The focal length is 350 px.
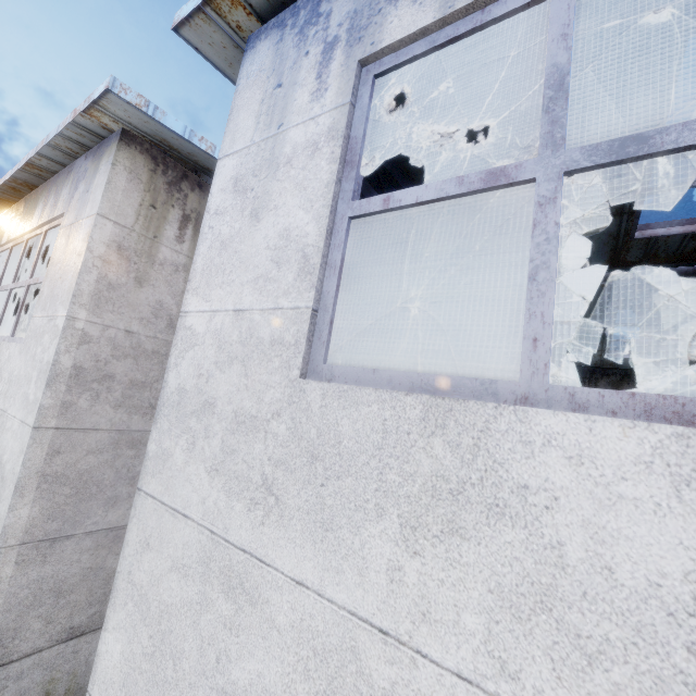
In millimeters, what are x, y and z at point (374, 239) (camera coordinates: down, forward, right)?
(-1502, 4832, 370)

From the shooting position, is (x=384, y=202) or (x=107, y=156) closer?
(x=384, y=202)

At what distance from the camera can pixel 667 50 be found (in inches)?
117

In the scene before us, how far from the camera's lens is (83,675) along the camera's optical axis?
4613 mm

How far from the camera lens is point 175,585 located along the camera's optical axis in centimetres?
213

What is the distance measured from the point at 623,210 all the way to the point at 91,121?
7.90m

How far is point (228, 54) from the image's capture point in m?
3.45

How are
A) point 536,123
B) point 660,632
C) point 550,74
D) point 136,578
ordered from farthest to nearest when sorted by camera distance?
point 536,123
point 136,578
point 550,74
point 660,632

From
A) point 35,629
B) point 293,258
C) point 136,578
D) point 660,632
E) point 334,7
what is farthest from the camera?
point 35,629

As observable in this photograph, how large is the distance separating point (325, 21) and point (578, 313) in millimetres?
10759

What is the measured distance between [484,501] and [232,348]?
1747mm

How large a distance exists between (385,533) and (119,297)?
4893 millimetres

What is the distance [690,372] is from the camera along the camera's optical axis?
42.5 feet

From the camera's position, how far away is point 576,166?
144cm

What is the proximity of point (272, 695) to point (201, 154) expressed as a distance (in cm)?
602

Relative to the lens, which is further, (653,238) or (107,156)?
(653,238)

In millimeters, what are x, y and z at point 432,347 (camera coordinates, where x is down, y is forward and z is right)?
(-11, 6742, 1633)

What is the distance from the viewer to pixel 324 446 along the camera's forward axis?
1748mm

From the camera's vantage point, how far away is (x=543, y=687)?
109 cm

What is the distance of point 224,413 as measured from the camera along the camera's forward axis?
223 cm

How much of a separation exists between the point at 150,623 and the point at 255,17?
4718 millimetres

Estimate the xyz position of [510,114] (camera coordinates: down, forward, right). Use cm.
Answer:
(-257, 383, 179)

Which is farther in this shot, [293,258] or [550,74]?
[293,258]
